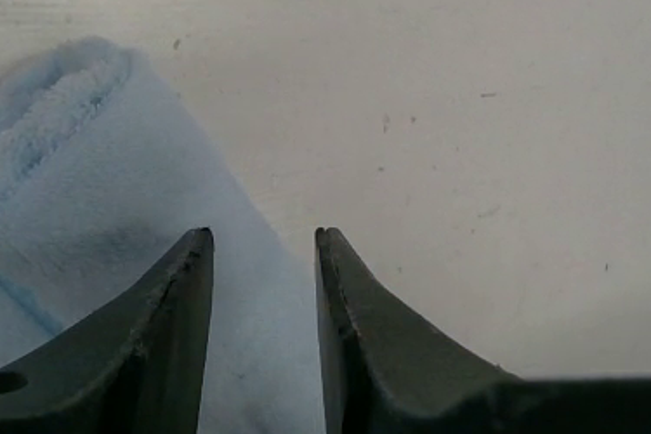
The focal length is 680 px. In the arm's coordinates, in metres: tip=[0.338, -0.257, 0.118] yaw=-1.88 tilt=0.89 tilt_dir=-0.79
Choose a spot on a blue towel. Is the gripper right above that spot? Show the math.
Blue towel: at (73, 179)
Where the gripper would land: (146, 181)
Offset right in the picture ≈ -0.023 m
Offset up in the picture ≈ 0.002 m
Picture right, in the arm's axes = (cos(yaw), sin(yaw)) = (cos(-1.88), sin(-1.88)) = (-0.304, -0.953)
Picture up, in the arm's axes = (-sin(yaw), cos(yaw)) = (0.953, -0.304)
Move = offset right × picture right + offset up × picture up = -0.023 × (-0.304, -0.953) + 0.002 × (0.953, -0.304) = (0.009, 0.021) m
Target = tip + move = (0.338, -0.257) + (0.009, 0.021) = (0.347, -0.236) m
Length of the move = √(0.009² + 0.021²) = 0.023 m
Lined up (within 0.02 m)? 0.023 ≥ 0.02, so no
